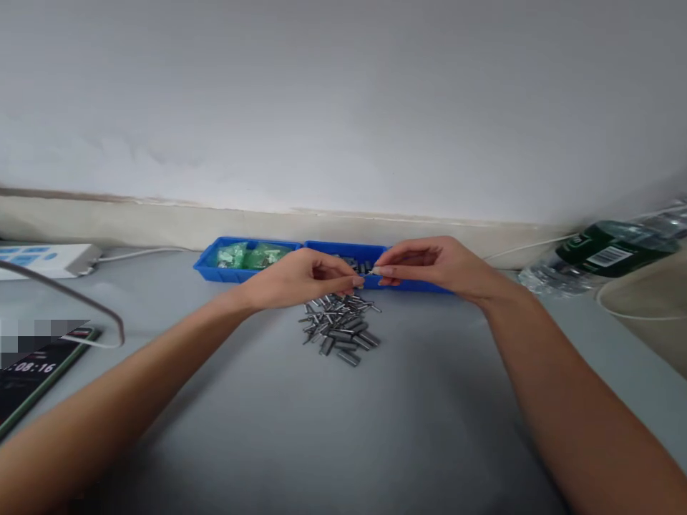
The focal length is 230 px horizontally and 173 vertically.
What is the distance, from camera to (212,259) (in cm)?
35.0

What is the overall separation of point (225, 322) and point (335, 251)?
0.24 metres

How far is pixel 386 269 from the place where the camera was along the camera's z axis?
0.830ft

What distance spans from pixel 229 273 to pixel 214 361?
6.05 inches

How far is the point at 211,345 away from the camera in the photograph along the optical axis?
0.657 feet

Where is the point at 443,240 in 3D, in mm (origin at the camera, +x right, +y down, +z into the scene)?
(106, -24, 249)

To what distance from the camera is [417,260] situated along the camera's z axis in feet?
0.94

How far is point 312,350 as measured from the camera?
0.28 metres

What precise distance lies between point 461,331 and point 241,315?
297mm

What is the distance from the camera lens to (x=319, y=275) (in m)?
0.28

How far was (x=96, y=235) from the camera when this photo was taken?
37.4 centimetres

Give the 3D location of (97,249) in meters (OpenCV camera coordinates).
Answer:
(-0.429, -0.019, 0.364)

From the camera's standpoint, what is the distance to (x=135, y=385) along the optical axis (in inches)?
6.56

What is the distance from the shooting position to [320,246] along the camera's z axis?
395mm

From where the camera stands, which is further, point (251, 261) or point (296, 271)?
point (251, 261)

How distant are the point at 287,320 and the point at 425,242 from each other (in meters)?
0.23

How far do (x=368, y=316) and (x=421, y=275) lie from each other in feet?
0.46

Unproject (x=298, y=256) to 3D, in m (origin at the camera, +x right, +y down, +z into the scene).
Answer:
(-0.047, -0.001, 0.229)

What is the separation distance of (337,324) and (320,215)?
0.707 ft
